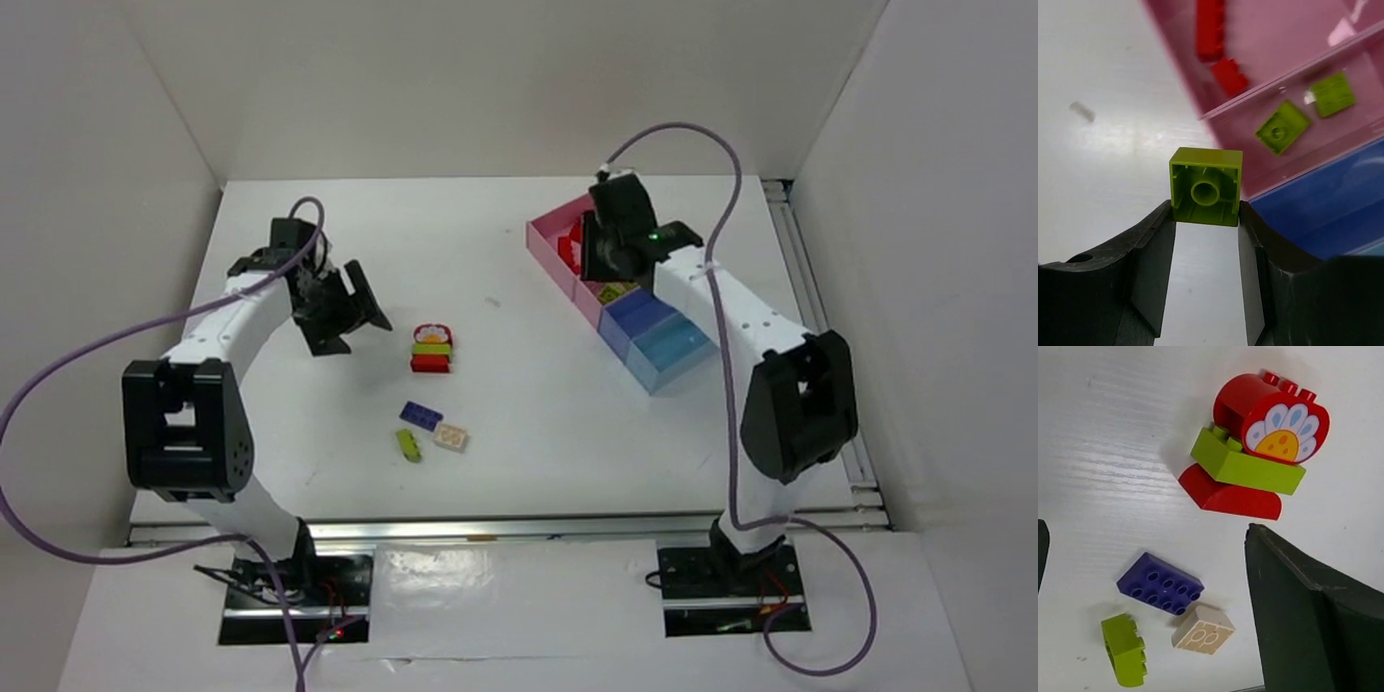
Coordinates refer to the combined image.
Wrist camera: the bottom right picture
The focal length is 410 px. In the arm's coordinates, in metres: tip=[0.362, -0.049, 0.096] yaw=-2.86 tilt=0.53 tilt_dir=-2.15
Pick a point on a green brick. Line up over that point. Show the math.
Green brick: pixel (1125, 649)
Where the gripper would land: (1082, 441)
Error right in the picture: about 0.010 m
Error up in the picture: about -0.148 m
Picture right, in the arm's axes = (cos(yaw), sin(yaw)) = (cos(-2.86), sin(-2.86)) = (-0.961, -0.278)
Picture up, in the arm's axes = (-sin(yaw), cos(yaw)) = (0.278, -0.961)
Move = error right * picture right + error up * picture up = 0.010 * (-0.961, -0.278) + (-0.148) * (0.278, -0.961) = (-0.051, 0.139) m
New position = tip + move = (0.362, -0.049) + (-0.051, 0.139) = (0.311, 0.090) m
Length of the move = sqrt((-0.051)^2 + 0.139^2) = 0.148 m
Lined up already (within 0.02 m)? 0.148 >= 0.02, so no
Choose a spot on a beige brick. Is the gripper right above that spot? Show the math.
Beige brick: pixel (1202, 627)
Where the gripper would land: (1082, 441)
Error right in the picture: about 0.075 m
Error up in the picture: about -0.165 m
Picture right, in the arm's axes = (cos(yaw), sin(yaw)) = (cos(-2.86), sin(-2.86)) = (-0.961, -0.278)
Picture up, in the arm's axes = (-sin(yaw), cos(yaw)) = (0.278, -0.961)
Move = error right * picture right + error up * picture up = 0.075 * (-0.961, -0.278) + (-0.165) * (0.278, -0.961) = (-0.118, 0.138) m
New position = tip + move = (0.362, -0.049) + (-0.118, 0.138) = (0.244, 0.089) m
Length of the move = sqrt((-0.118)^2 + 0.138^2) = 0.182 m
Lined up (within 0.02 m)? 0.182 >= 0.02, so no
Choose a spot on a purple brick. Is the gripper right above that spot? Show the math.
Purple brick: pixel (1160, 585)
Where the gripper would land: (1082, 441)
Error right in the picture: about 0.043 m
Error up in the picture: about -0.114 m
Picture right, in the arm's axes = (cos(yaw), sin(yaw)) = (cos(-2.86), sin(-2.86)) = (-0.961, -0.278)
Picture up, in the arm's axes = (-sin(yaw), cos(yaw)) = (0.278, -0.961)
Move = error right * picture right + error up * picture up = 0.043 * (-0.961, -0.278) + (-0.114) * (0.278, -0.961) = (-0.073, 0.098) m
New position = tip + move = (0.362, -0.049) + (-0.073, 0.098) = (0.289, 0.049) m
Length of the move = sqrt((-0.073)^2 + 0.098^2) = 0.122 m
Lined up (within 0.02 m)? 0.122 >= 0.02, so no
